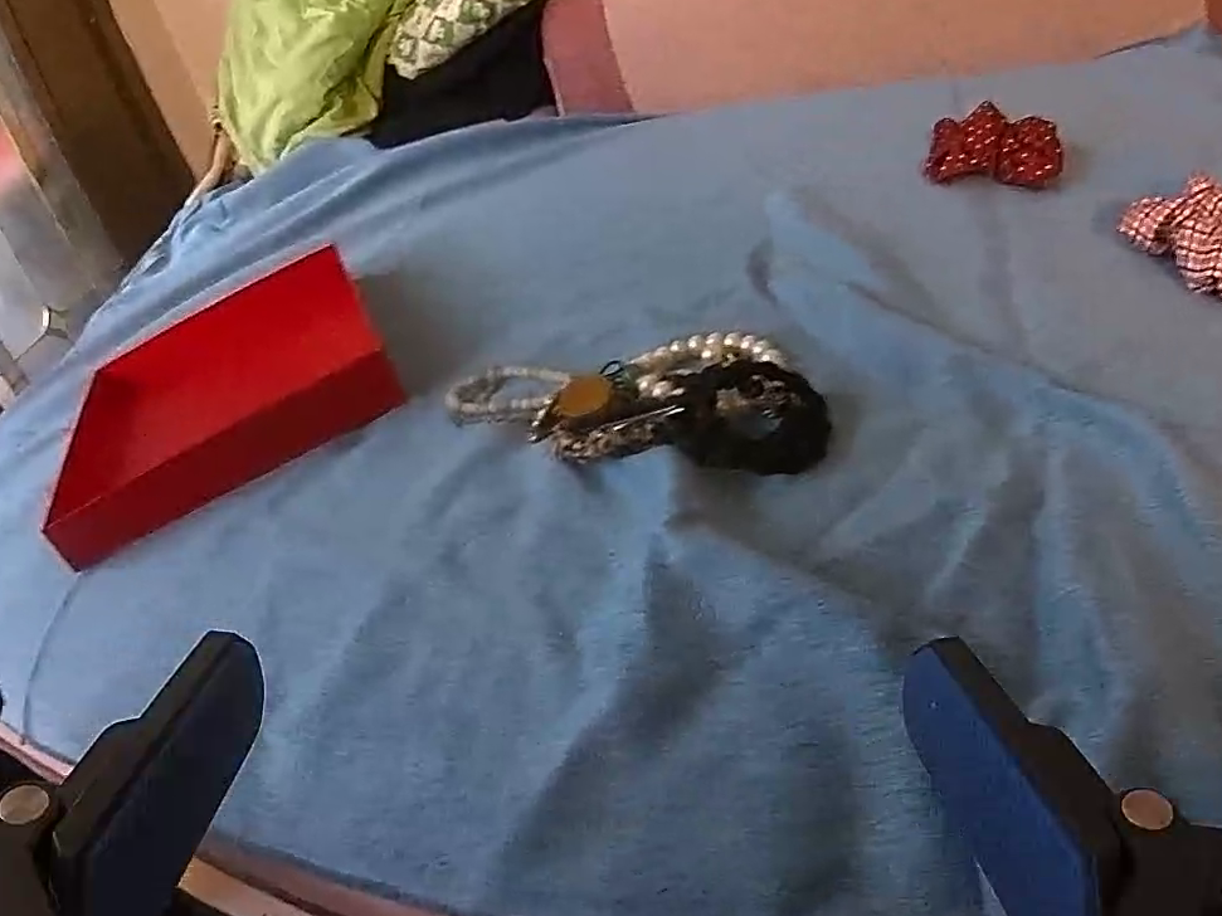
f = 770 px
5.6 inches: is the black scrunchie at 746,414 wider than that? Yes or no?
No
